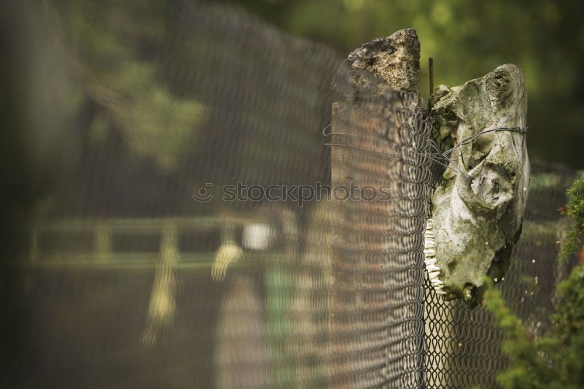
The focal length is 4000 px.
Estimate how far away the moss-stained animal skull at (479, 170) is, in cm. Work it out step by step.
Edges: (479, 77), (479, 303)
True size ≈ 32.7 cm
Size in the image = 303 - 77 = 226 px
Distance from the camera = focal length * true size / size in the image = 4000 * 32.7 / 226 = 578.8 cm
